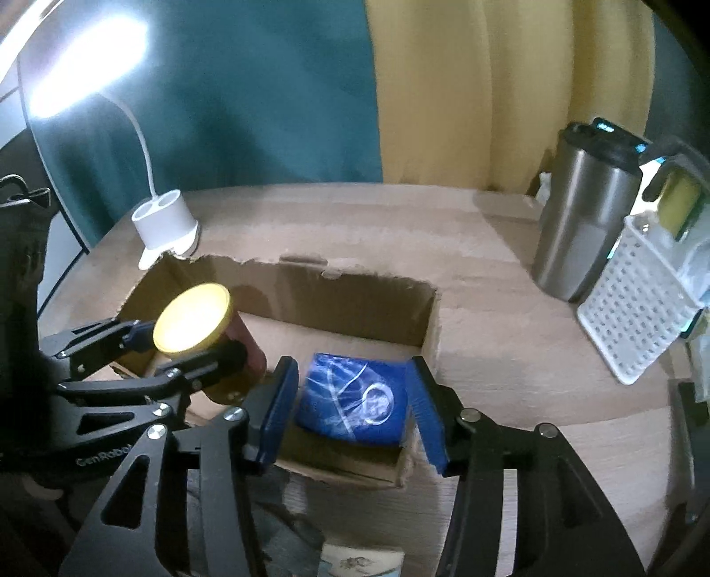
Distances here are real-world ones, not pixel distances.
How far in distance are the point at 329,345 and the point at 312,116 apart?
1.059ft

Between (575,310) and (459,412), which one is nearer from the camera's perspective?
(459,412)

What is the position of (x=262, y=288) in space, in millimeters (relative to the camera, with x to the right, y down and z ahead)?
(-71, -4, 213)

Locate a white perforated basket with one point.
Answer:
[635,306]

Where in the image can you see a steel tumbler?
(581, 218)

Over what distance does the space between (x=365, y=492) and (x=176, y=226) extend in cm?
39.6

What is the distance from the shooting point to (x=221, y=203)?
0.428 meters

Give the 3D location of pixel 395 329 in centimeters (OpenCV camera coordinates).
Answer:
(3.3, 2.7, 20.0)

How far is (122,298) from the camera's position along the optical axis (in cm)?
29.4

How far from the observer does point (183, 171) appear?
44.7 cm

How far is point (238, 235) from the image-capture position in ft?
1.151

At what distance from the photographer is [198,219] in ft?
1.328

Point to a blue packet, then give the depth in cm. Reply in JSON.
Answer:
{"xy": [351, 404], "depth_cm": 16.5}

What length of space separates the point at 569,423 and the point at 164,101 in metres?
0.693

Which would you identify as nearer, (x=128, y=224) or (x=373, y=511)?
(x=373, y=511)

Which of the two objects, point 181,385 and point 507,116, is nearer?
point 181,385

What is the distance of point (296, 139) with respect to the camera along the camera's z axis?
0.371m

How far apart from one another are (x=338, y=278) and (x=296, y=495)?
15.3 centimetres

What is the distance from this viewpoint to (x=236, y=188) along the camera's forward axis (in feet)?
1.523

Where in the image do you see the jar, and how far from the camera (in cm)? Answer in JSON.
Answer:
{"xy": [193, 324], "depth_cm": 13.4}

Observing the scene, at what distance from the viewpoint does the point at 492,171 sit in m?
0.344
